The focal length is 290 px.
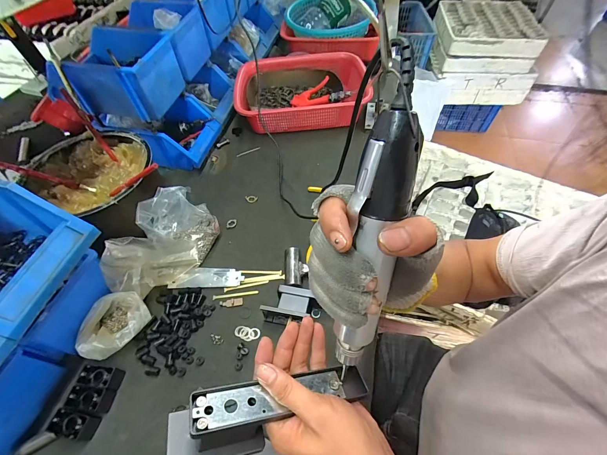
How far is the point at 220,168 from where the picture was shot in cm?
72.9

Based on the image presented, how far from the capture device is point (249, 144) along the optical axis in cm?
78.1

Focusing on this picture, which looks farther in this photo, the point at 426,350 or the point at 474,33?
the point at 474,33

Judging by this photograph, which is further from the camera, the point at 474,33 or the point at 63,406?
the point at 474,33

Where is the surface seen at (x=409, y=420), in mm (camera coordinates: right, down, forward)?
(172, 314, 471)

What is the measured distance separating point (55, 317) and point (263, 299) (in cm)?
31.1

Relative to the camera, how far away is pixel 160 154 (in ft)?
2.303

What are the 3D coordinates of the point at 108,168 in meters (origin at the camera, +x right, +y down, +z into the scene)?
(-0.405, -0.122, 0.599)

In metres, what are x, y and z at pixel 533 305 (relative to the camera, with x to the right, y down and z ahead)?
(0.250, 0.085, 0.314)

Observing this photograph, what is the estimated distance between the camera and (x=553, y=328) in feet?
0.923

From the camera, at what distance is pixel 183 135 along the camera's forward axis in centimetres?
78.1

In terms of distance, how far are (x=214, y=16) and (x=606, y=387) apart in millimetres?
946

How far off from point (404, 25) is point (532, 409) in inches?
92.85

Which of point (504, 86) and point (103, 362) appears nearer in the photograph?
point (103, 362)

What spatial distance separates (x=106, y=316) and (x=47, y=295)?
0.167 m

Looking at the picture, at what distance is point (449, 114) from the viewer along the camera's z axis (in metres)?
1.922

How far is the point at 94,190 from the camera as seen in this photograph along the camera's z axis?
0.588 meters

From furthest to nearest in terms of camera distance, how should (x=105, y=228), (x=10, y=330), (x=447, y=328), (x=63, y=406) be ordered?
(x=447, y=328)
(x=105, y=228)
(x=63, y=406)
(x=10, y=330)

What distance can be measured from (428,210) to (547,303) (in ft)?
1.704

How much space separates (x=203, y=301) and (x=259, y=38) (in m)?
0.885

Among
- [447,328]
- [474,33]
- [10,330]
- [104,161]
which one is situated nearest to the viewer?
[10,330]

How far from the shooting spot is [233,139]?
0.796 m

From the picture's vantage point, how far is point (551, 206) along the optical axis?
2.651 ft
